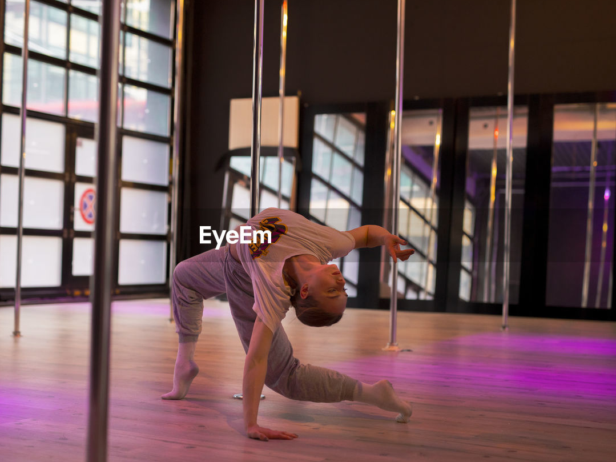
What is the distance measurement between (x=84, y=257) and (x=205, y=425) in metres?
6.74

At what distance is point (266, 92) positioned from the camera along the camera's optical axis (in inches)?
362

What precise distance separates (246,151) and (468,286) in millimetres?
3102

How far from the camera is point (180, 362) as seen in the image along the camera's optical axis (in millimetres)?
2656

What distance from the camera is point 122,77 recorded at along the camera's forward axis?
890 centimetres

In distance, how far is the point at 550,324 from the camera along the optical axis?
6.73m

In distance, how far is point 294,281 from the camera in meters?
2.17

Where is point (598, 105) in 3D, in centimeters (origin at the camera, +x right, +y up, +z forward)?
(294, 127, 754)

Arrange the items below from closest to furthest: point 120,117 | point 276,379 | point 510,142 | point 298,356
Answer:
1. point 276,379
2. point 298,356
3. point 510,142
4. point 120,117

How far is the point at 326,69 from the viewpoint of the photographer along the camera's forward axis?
352 inches

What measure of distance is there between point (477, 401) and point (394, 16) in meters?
6.68

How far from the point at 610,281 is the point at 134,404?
603cm

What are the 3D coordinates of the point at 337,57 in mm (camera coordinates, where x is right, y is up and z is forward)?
(351, 2099, 8928)

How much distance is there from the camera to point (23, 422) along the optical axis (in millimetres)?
2226

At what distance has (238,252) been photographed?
7.48 ft

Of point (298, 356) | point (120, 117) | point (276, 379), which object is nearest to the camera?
point (276, 379)

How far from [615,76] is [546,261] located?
2.05 meters

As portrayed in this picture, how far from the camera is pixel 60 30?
820 centimetres

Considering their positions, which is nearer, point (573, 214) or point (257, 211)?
point (257, 211)

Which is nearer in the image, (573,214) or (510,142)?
(510,142)

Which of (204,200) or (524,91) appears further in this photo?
(204,200)

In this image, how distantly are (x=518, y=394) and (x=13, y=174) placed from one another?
248 inches

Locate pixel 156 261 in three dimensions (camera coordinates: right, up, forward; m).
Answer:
(-1.97, -0.40, 9.56)
